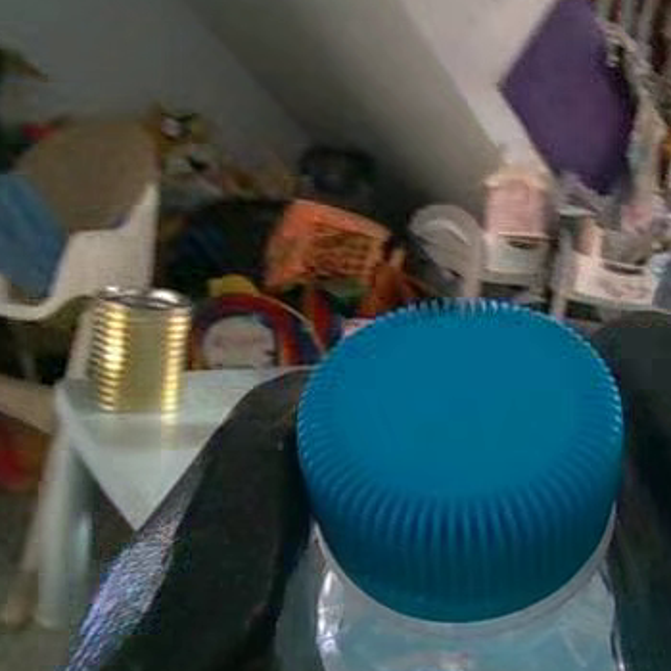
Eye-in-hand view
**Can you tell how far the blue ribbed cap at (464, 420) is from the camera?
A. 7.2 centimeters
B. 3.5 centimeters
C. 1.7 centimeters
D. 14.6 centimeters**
A

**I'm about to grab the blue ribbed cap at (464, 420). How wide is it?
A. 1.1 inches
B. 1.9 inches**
A

